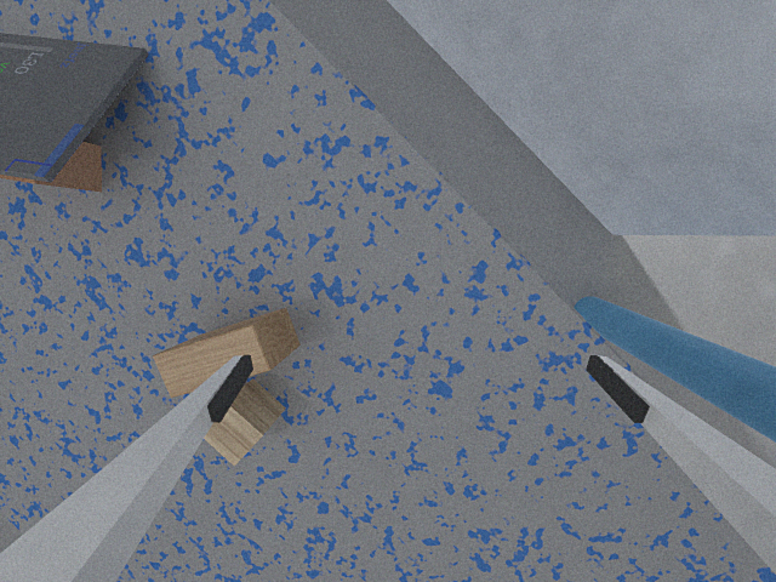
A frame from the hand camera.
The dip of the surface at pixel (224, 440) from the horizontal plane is 0°.
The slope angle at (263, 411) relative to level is 90°.
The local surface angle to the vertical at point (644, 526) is 90°.
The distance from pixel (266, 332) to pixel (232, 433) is 8.3 cm.
